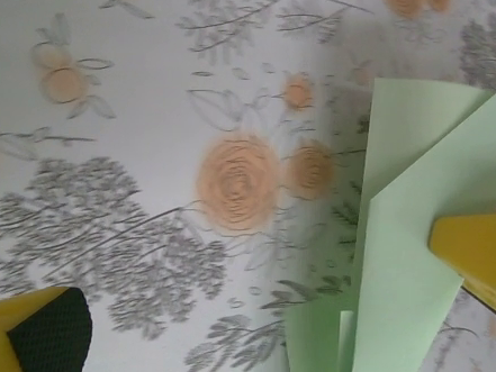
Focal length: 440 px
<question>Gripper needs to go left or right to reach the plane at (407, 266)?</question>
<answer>Right</answer>
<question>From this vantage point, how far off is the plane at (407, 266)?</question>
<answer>Approximately 7 inches</answer>
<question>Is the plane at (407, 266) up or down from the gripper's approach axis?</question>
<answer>Down</answer>
